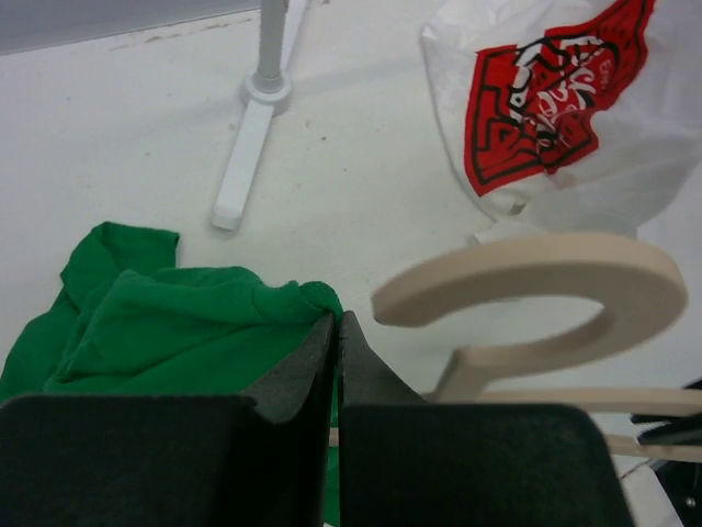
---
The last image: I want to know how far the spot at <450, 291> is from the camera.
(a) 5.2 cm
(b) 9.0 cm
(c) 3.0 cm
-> (b) 9.0 cm
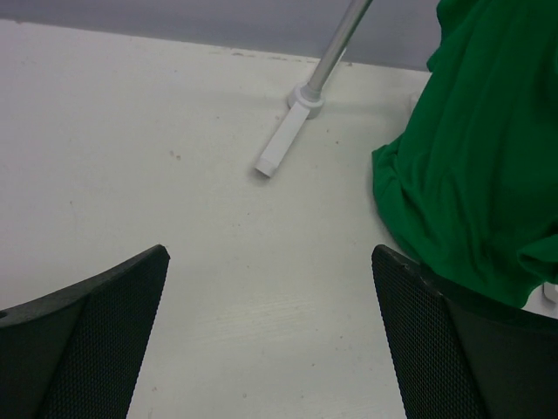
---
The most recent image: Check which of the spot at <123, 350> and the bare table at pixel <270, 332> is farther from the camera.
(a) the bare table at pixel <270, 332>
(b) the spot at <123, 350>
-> (a) the bare table at pixel <270, 332>
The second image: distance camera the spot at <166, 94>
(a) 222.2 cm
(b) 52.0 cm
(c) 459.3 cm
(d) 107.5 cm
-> (b) 52.0 cm
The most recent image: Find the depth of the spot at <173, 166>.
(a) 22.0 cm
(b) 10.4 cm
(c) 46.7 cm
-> (c) 46.7 cm
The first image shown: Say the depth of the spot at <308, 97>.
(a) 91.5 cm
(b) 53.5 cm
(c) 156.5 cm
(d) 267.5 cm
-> (b) 53.5 cm
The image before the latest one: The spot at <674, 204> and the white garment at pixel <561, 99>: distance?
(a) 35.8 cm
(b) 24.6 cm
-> (b) 24.6 cm
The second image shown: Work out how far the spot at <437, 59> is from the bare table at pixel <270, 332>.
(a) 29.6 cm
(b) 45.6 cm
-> (b) 45.6 cm
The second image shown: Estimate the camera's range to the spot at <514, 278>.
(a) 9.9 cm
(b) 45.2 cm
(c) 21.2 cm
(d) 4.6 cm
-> (b) 45.2 cm
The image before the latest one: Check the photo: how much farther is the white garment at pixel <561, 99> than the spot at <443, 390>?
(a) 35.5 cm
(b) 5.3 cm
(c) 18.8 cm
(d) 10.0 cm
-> (a) 35.5 cm
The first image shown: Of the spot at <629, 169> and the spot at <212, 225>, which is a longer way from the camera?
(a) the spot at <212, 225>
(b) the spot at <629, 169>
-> (a) the spot at <212, 225>
